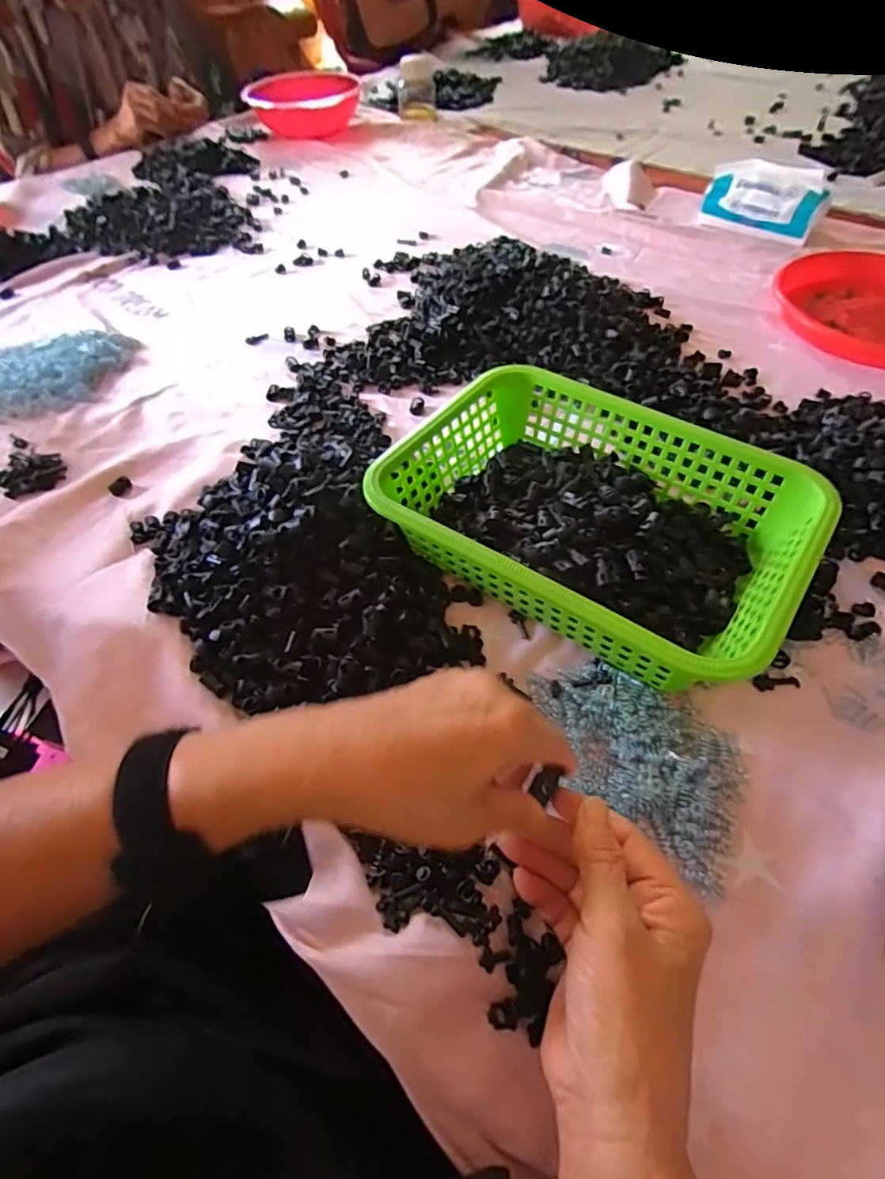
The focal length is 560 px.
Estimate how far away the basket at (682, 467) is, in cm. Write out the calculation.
Endpoints: (374, 460), (774, 660)
Actual size ≈ 35.4 cm
Apparent size = √((774 − 374)² + (660 − 460)²) = 447 px
Distance from the camera = focal length × actual size ÷ apparent size = 560 × 35.4 ÷ 447 = 44.3 cm
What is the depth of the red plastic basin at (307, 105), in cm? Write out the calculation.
Endpoints: (241, 94), (359, 94)
Actual size ≈ 24.6 cm
Apparent size = 359 − 241 = 118 px
Distance from the camera = focal length × actual size ÷ apparent size = 560 × 24.6 ÷ 118 = 116.7 cm
